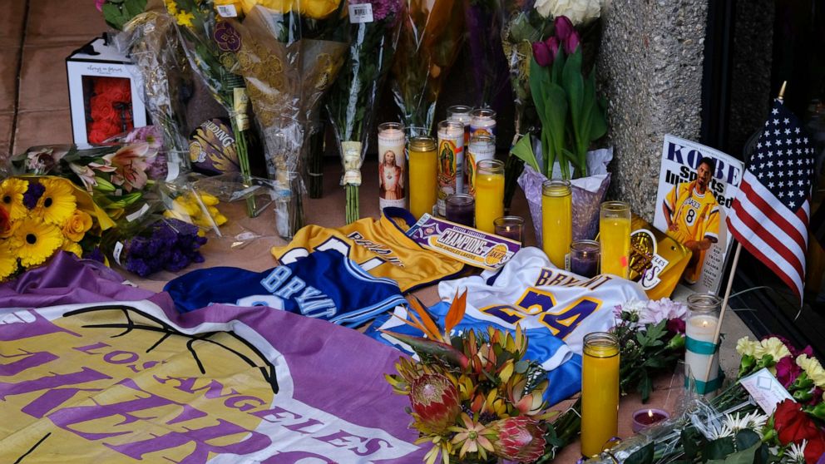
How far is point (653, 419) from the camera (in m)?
1.974
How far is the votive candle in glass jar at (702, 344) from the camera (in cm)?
195.9
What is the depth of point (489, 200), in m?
2.922
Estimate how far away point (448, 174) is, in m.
3.121
